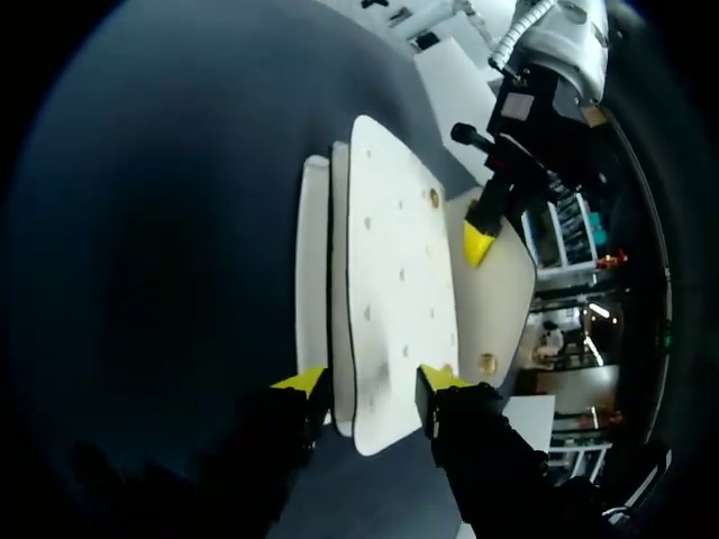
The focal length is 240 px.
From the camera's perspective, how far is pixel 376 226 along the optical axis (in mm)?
123

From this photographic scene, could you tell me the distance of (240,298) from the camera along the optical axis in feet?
0.395

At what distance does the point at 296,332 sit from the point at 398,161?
0.133 meters

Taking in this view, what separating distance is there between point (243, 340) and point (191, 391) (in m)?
0.044

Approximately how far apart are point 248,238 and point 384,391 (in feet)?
0.382

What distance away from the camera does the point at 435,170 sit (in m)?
0.338

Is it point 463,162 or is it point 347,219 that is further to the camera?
point 463,162

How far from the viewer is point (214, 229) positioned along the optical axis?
0.112 m

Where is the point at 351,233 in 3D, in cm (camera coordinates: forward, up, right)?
(10.8, 2.1, -0.9)

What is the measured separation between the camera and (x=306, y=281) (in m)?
0.148

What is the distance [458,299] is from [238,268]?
0.618ft

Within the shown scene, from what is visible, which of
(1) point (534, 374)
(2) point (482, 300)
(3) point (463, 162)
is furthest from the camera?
(1) point (534, 374)

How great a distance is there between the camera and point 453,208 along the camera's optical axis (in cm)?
22.7

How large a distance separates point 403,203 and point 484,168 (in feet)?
1.462

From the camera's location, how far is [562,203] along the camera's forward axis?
179.9 centimetres

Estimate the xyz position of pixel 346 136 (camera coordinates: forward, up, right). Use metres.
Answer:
(0.202, 0.139, -0.024)

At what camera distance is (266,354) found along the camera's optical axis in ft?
0.416

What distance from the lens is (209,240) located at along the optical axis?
0.110m

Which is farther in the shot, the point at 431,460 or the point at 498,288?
the point at 431,460

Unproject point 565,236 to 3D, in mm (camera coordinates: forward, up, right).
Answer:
(1777, 425, 1950)

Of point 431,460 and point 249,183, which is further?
point 431,460

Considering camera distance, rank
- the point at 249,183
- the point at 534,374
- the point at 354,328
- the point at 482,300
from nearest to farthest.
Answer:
the point at 354,328
the point at 249,183
the point at 482,300
the point at 534,374
